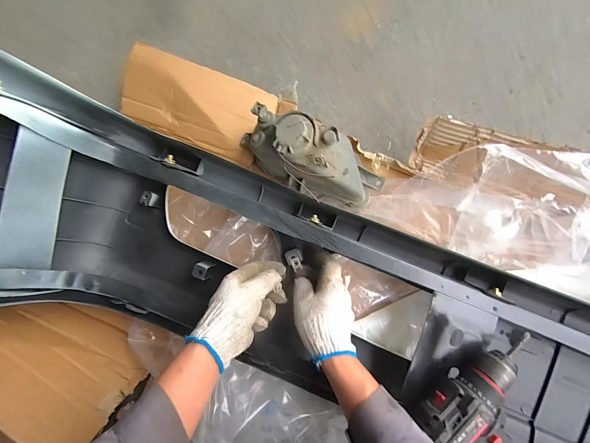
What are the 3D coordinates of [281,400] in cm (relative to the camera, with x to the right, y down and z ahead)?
(-1.9, 25.9, 40.1)

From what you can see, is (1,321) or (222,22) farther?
(222,22)

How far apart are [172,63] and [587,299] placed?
786 mm

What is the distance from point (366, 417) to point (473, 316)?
0.199 m

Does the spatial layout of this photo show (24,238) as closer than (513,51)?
Yes

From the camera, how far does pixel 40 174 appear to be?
0.331m

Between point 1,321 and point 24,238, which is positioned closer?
point 24,238

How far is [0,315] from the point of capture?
0.382 metres

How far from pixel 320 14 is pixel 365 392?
69.0 cm

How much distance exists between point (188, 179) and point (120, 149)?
0.103 meters

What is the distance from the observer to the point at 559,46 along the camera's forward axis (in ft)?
1.838

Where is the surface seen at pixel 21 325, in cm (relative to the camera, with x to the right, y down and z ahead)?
(-38.5, 14.7, 39.1)

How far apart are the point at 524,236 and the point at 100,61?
2.884 feet

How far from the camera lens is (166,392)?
274 mm

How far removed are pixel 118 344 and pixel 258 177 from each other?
351mm

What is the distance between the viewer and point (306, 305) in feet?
1.159

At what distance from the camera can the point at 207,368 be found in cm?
29.8

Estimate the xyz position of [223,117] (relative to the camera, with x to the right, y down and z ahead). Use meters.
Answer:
(-0.133, -0.194, 0.516)

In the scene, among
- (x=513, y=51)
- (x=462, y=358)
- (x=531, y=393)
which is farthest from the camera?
(x=513, y=51)

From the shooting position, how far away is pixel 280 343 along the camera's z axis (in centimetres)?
40.5

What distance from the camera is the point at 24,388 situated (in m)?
0.334

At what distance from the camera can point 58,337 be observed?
0.409 metres

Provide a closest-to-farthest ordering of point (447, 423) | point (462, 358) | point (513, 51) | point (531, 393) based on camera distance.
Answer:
1. point (447, 423)
2. point (462, 358)
3. point (531, 393)
4. point (513, 51)
